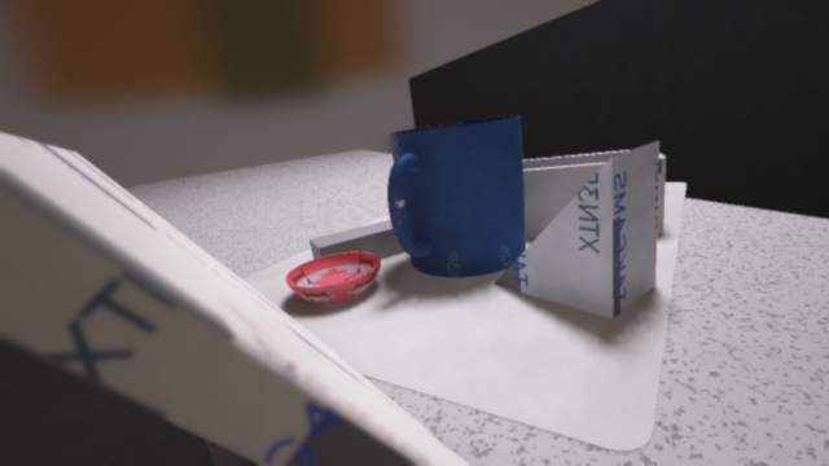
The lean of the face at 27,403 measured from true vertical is 0°.
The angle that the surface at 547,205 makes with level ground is 90°.
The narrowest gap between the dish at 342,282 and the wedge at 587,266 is 7.5 centimeters.
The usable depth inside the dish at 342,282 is 1.3 centimeters.
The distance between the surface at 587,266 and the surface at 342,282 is 13.9 centimeters.
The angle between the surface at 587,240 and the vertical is 0°.
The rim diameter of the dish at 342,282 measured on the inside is 6.3 centimeters.
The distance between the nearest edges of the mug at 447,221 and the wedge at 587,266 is 0.9 centimeters.
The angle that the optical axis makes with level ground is 16°.
